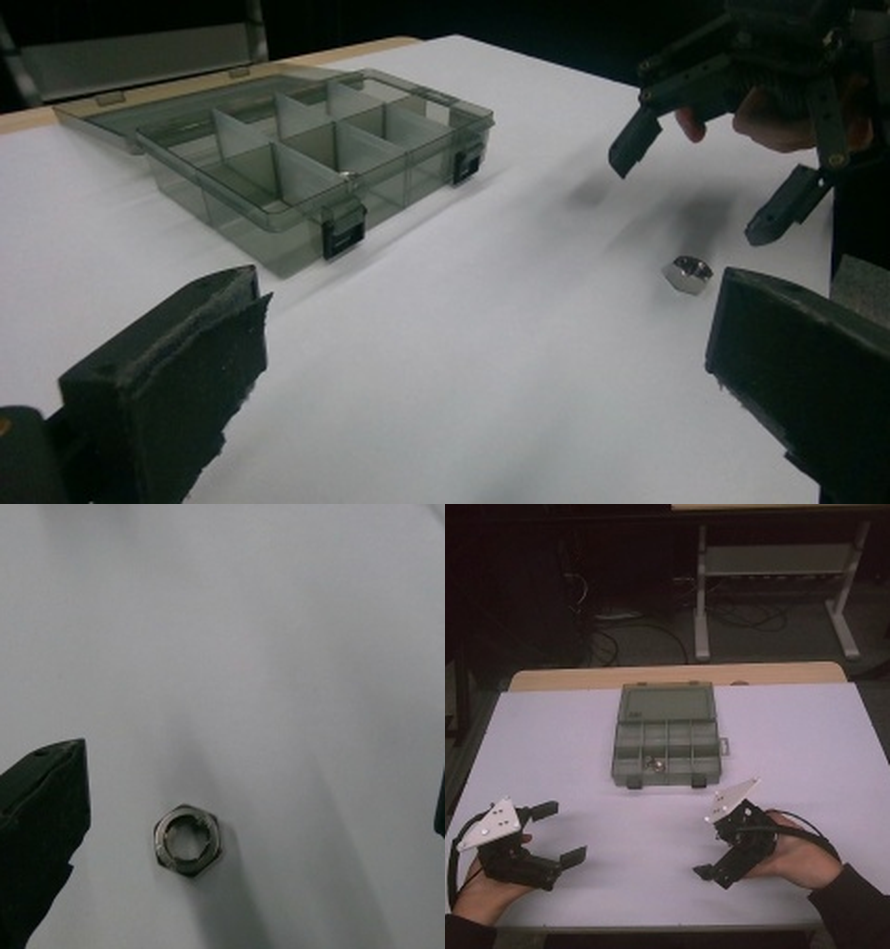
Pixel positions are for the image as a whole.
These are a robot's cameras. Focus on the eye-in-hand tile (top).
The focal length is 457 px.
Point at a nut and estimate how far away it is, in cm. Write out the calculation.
Pixel: (684, 275)
Opposite edges: (674, 287), (701, 261)
Size in the image = √((701 − 674)² + (287 − 261)²) = 37 px
Real size ≈ 2.2 cm
Distance = focal length × real size ÷ size in the image = 457 × 2.2 ÷ 37 = 27.2 cm
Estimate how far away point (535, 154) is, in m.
0.386
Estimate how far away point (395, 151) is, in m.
0.279
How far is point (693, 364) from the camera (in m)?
0.224
